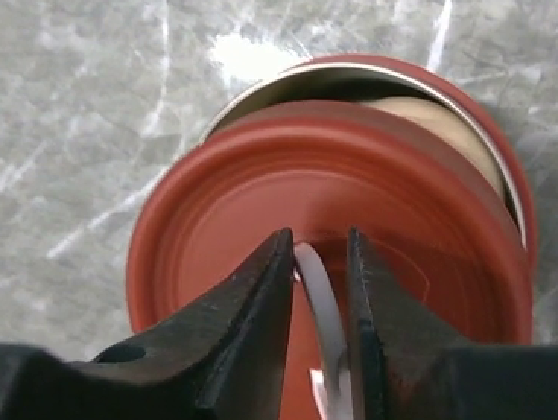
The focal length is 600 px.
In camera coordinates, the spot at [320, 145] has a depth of 5.9 inches.
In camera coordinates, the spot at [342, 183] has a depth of 6.0 inches.
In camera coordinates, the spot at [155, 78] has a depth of 11.1 inches.
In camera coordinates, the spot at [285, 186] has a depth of 6.2 inches.
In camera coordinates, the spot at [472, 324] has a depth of 6.1 inches.
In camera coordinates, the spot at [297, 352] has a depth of 6.6 inches.
